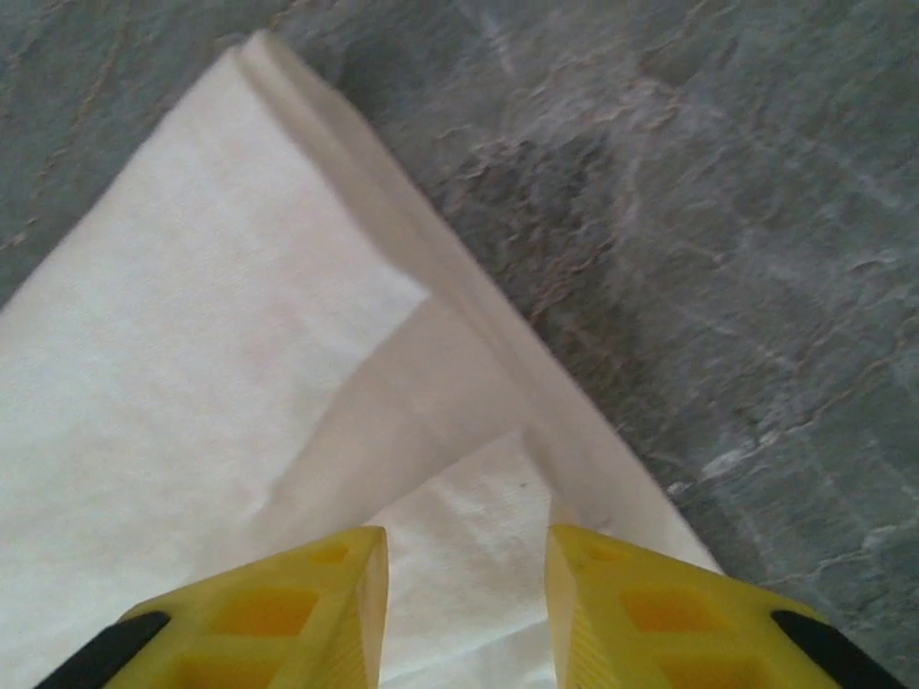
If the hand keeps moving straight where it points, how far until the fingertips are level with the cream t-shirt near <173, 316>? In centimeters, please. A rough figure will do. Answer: That'd be 4 cm.
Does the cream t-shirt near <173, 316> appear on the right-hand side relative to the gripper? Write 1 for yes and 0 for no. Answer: 0
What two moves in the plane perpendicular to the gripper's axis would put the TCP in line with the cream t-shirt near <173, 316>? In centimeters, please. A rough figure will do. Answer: Move the gripper 6 cm left and 3 cm up.
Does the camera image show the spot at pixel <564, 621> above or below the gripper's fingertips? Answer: In the camera image, the spot at pixel <564, 621> is below the gripper's fingertips.
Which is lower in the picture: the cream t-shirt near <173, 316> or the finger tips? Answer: The finger tips are lower in the picture.
